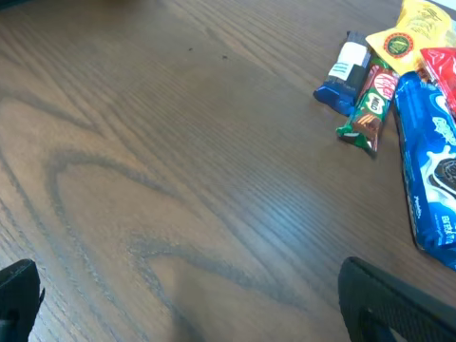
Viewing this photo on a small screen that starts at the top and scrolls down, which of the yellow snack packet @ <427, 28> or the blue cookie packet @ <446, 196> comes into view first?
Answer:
the yellow snack packet
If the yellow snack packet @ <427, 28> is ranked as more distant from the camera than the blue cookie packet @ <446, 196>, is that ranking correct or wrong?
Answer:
correct
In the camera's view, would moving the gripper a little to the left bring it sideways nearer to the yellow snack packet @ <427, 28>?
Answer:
no
